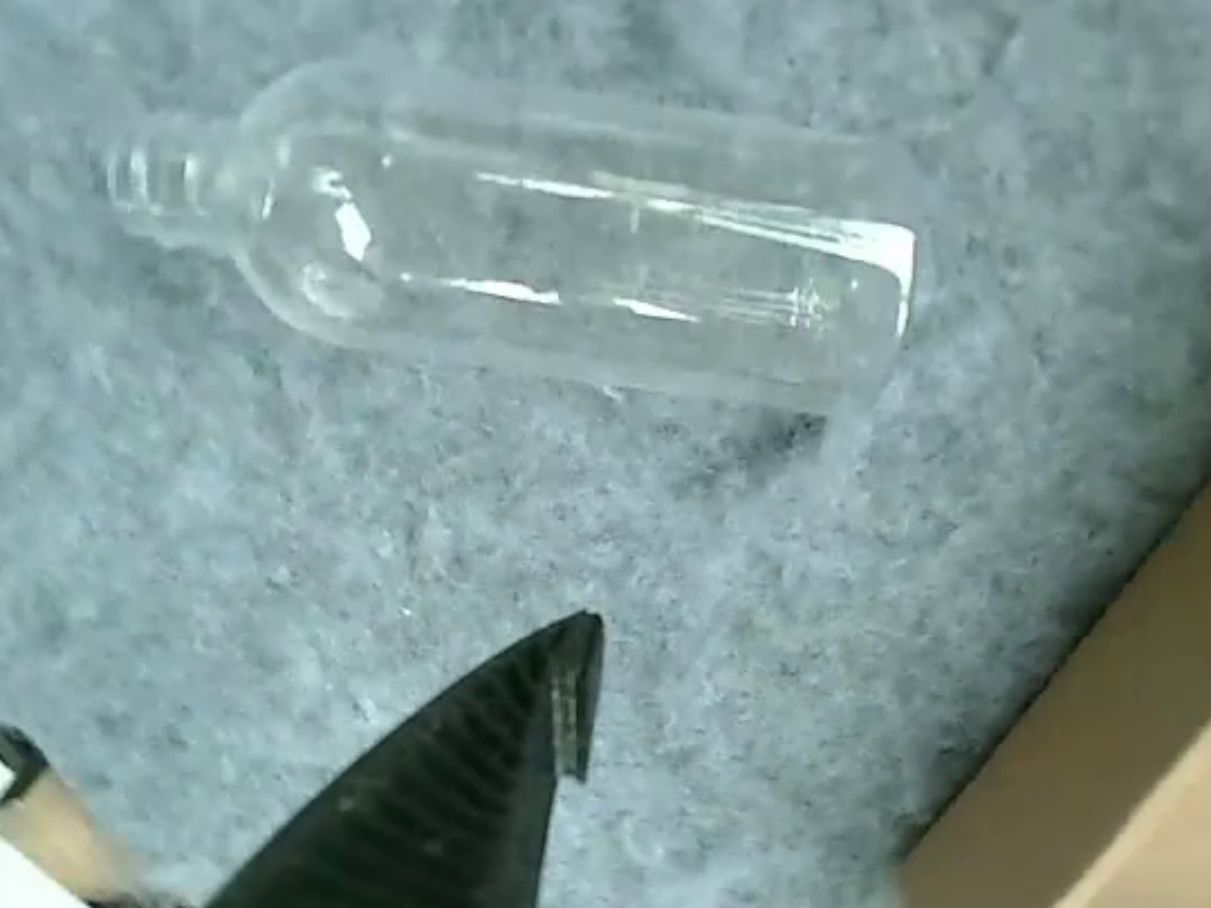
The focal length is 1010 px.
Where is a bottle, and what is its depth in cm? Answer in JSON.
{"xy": [577, 254], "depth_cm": 17.4}
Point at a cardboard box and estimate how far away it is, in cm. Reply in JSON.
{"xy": [1203, 705], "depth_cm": 16.8}
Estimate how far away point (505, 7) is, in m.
0.160
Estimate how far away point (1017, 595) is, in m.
0.202
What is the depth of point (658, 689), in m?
0.204
